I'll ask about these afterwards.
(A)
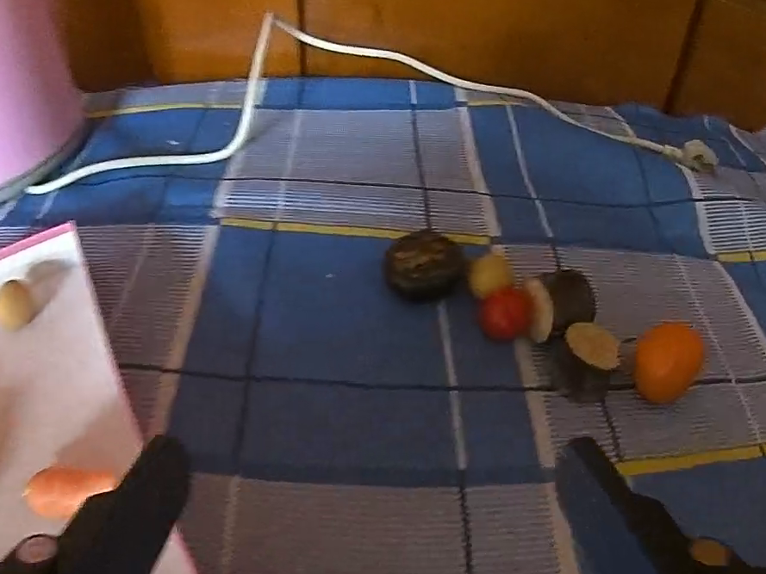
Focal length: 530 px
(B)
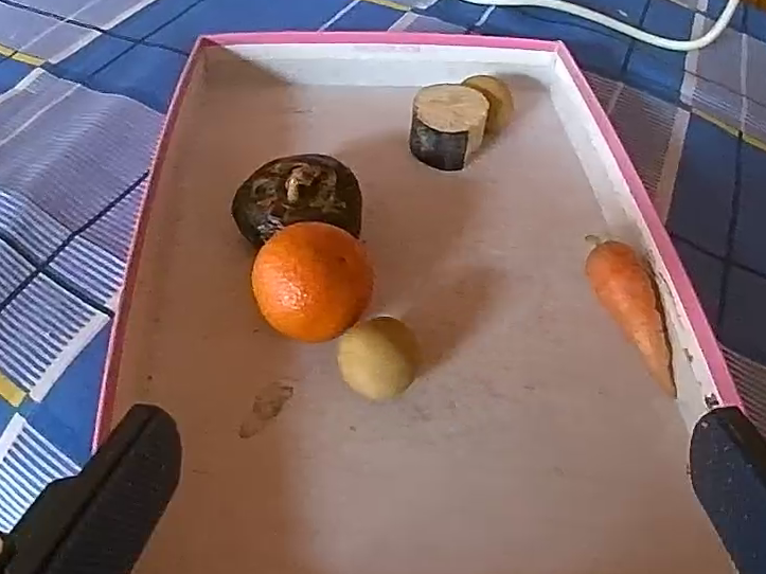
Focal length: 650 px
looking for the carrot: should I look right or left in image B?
right
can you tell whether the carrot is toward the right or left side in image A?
left
